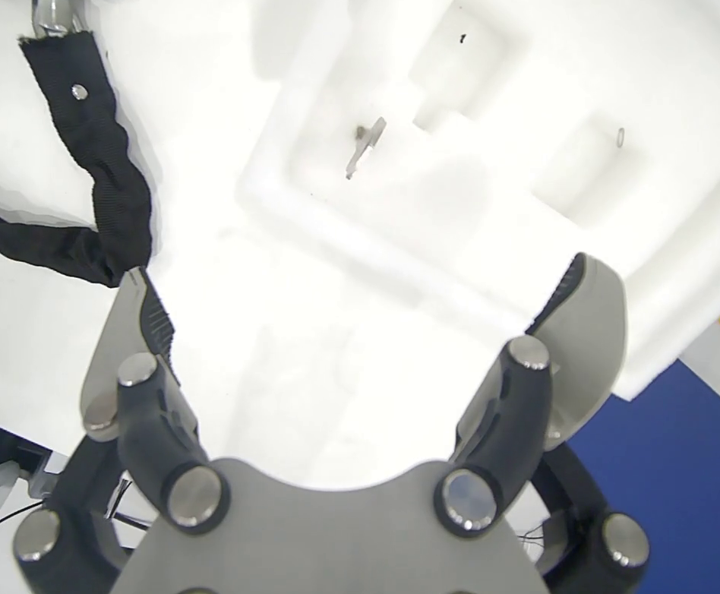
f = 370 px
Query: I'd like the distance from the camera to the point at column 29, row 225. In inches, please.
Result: 7.6 in from the camera.
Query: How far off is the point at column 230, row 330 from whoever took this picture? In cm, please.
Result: 25.1 cm or so.
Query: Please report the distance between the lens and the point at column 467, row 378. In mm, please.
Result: Looks like 291 mm.
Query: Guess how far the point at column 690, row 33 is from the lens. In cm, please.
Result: Depth: 13.2 cm.
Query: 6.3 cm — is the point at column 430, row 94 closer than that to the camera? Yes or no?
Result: No.
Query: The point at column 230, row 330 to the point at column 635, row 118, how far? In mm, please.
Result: Roughly 263 mm.
